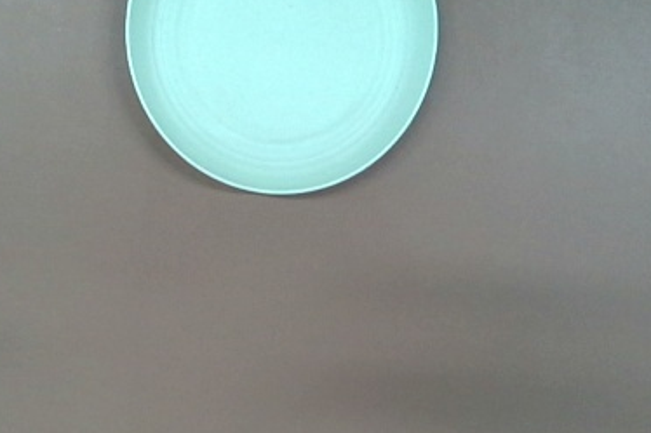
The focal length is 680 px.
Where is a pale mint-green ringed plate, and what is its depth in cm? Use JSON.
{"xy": [281, 23], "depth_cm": 49.8}
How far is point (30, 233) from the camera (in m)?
0.541
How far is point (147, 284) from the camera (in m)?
0.553
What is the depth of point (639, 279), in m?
0.558
